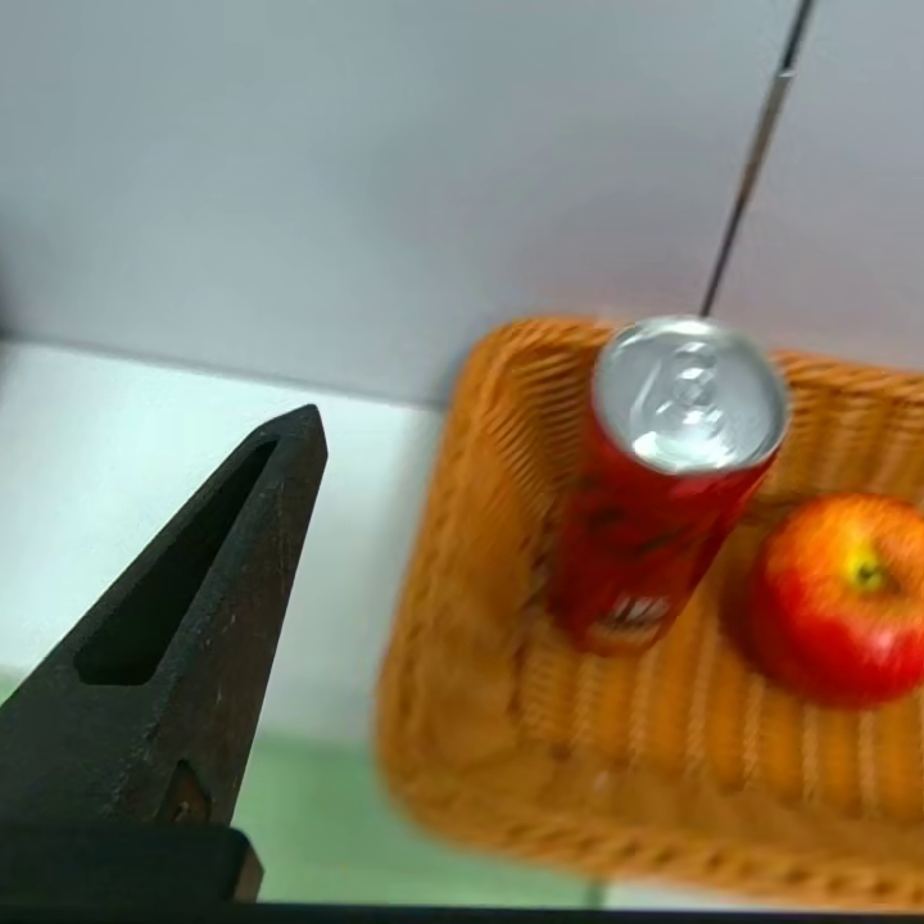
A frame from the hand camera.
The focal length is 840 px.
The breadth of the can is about 4.8 cm.
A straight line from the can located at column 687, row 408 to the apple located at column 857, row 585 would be 11.3 cm long.
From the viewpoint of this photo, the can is 22.5 cm away.
